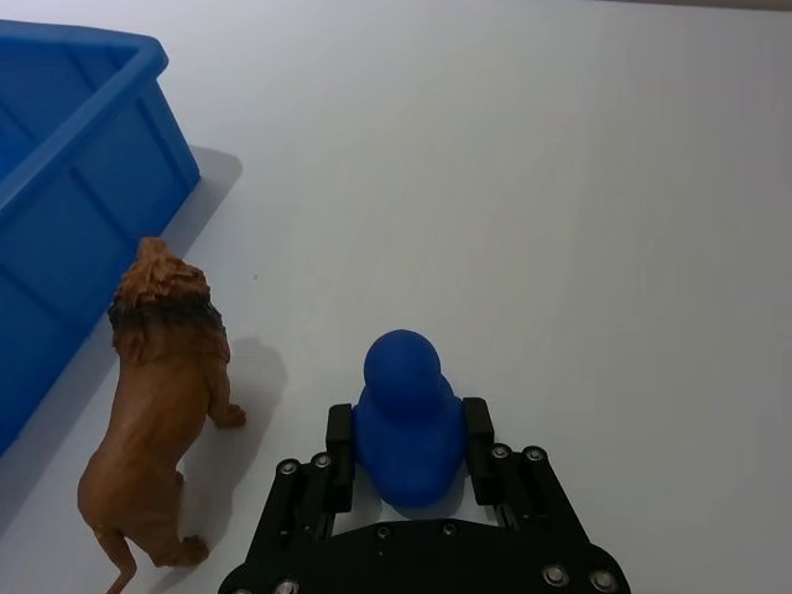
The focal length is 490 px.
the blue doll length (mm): 56
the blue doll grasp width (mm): 35
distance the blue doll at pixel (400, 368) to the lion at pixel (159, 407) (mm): 72
